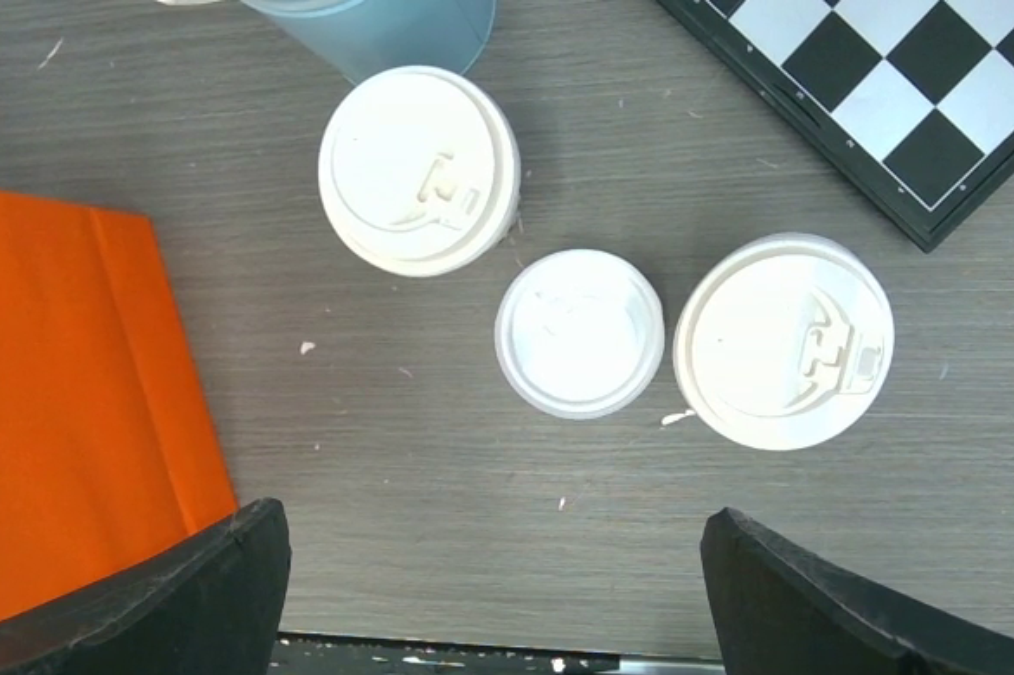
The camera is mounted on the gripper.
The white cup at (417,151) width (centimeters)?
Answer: 9.0 cm
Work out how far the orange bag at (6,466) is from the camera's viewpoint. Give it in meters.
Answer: 0.326 m
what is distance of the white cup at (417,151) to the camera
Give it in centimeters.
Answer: 31.8 cm
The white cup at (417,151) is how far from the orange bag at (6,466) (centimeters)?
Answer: 22.7 cm
